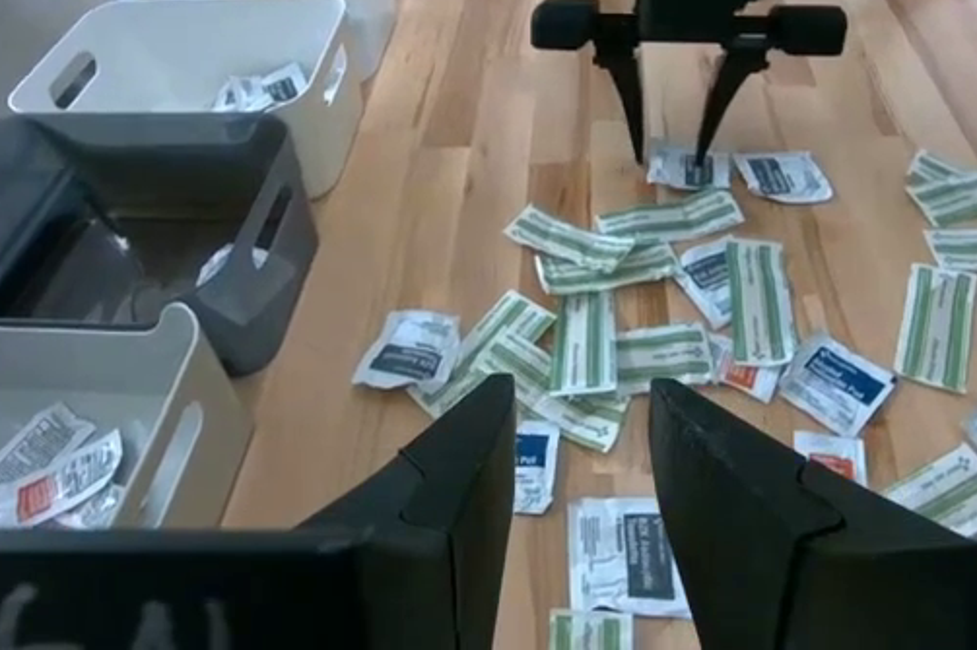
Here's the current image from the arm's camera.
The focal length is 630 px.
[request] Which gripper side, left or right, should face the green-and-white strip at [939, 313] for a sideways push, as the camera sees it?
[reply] right
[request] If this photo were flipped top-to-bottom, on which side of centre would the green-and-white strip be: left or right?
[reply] right
